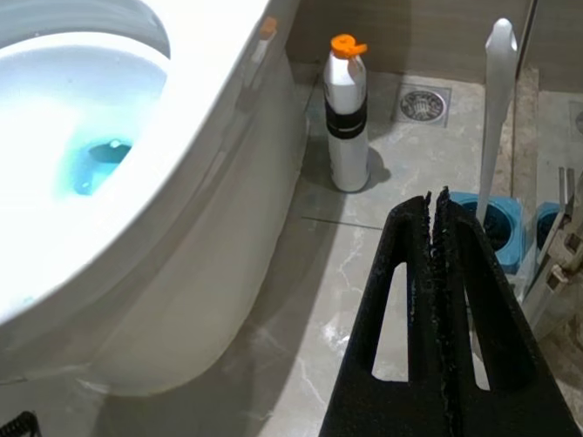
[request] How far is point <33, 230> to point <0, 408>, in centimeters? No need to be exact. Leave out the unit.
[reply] 31
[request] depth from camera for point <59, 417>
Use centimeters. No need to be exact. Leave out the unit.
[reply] 78
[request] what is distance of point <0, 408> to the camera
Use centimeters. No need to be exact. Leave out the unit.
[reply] 80
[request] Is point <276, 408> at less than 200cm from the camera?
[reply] Yes.
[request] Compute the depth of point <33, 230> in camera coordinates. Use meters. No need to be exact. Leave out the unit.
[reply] 0.64
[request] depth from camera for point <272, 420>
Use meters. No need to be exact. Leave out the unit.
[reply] 0.73
